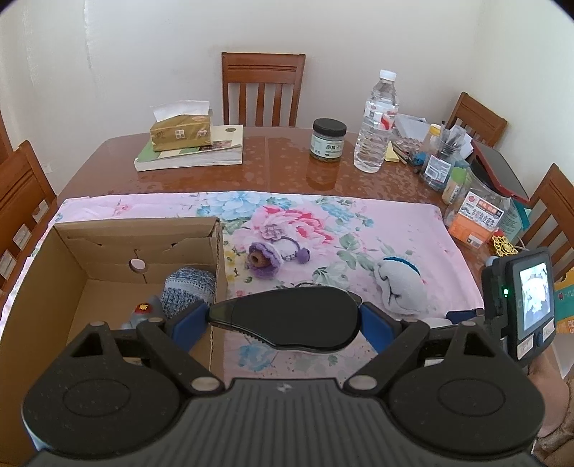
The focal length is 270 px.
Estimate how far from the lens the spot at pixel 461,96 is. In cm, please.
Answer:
104.9 centimeters
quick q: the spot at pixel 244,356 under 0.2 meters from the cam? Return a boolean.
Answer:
False
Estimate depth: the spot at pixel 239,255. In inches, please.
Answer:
14.2 inches
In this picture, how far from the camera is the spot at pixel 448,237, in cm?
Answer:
40.4 centimeters
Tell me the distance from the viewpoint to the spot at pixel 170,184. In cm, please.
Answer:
47.2 centimeters
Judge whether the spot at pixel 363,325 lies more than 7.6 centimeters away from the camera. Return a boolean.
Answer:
True
